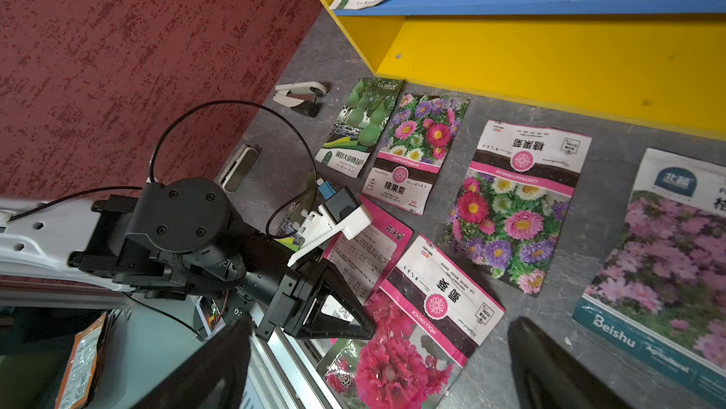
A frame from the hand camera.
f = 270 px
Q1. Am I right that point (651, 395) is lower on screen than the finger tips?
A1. Yes.

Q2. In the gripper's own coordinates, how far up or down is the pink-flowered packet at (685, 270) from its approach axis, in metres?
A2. It's 0.072 m down in the gripper's frame.

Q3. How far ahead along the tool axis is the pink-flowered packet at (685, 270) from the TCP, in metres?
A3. I'd say 0.106 m.

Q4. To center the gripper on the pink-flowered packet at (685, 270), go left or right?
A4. It's right for the pink-flowered packet at (685, 270).

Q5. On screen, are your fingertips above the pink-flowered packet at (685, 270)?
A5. No.

